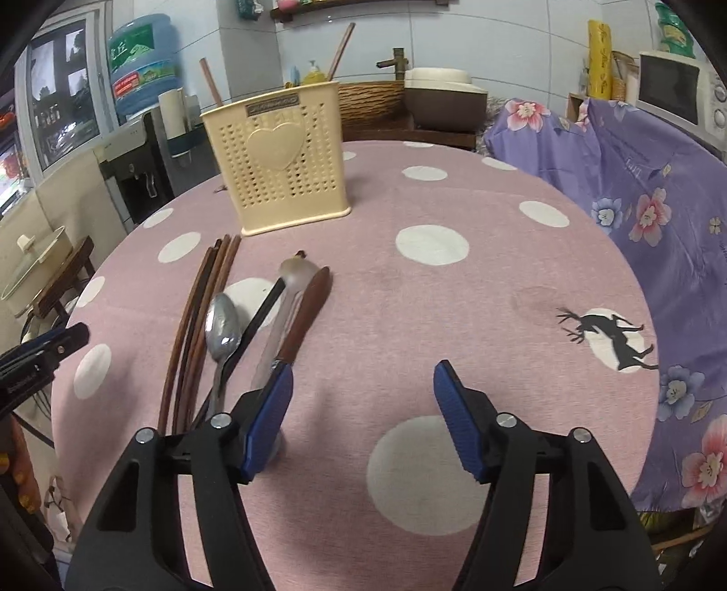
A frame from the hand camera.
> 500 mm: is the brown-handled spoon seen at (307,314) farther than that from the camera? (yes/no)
No.
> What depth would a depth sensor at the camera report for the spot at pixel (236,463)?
The spot at pixel (236,463) sits 60 mm from the camera.
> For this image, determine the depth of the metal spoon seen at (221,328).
The metal spoon seen at (221,328) appears at a camera distance of 181 mm.
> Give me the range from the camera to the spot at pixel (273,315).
The depth of the spot at pixel (273,315) is 212 mm.
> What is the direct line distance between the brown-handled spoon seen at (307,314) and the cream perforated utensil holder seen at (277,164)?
Between the brown-handled spoon seen at (307,314) and the cream perforated utensil holder seen at (277,164), the distance is 166 mm.
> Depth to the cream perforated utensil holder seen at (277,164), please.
Looking through the camera, the cream perforated utensil holder seen at (277,164) is about 258 mm away.
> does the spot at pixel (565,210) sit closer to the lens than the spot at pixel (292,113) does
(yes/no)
No.
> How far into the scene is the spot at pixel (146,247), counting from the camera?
The camera sees the spot at pixel (146,247) at a depth of 335 mm.
